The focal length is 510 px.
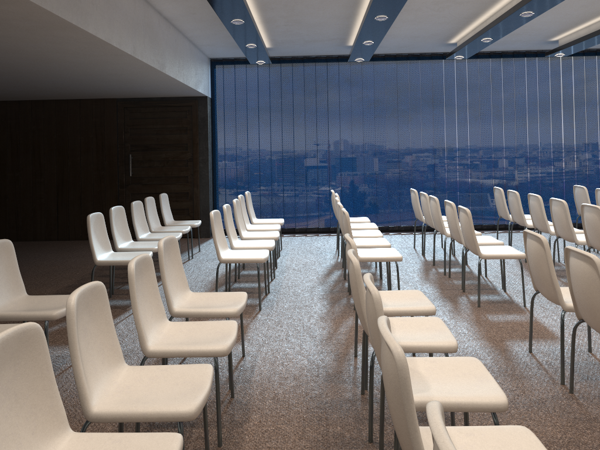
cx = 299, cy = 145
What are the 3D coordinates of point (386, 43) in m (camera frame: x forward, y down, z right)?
(8.17, -1.62, 1.38)

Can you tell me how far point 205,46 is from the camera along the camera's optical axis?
8.12 m

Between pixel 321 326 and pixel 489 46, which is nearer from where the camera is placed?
pixel 321 326

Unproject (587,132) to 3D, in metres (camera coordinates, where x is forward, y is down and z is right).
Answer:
(8.97, -0.24, 5.02)

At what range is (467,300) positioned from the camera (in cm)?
493

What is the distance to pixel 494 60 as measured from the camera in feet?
29.6

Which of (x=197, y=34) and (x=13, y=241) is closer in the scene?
(x=197, y=34)

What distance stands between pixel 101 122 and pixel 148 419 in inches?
302

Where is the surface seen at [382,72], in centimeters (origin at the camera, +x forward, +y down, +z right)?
(909, -129, 146)

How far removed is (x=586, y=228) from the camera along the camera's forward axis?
5.01m

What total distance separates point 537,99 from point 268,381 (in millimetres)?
7594

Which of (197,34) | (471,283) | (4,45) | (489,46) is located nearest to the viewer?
(4,45)

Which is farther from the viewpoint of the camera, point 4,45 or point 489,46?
point 489,46

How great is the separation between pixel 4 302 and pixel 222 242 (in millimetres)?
2087

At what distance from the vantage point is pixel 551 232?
5.94m

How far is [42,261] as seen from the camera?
717 cm

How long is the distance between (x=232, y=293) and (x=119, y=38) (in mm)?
2671

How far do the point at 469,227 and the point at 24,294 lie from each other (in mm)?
3747

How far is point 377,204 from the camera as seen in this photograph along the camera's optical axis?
9.02 metres

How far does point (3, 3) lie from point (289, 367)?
120 inches

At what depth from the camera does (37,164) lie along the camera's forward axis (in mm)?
8943

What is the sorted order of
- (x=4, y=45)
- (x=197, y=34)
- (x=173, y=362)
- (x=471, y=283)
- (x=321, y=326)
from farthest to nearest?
1. (x=197, y=34)
2. (x=471, y=283)
3. (x=4, y=45)
4. (x=321, y=326)
5. (x=173, y=362)

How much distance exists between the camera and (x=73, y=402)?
303 centimetres
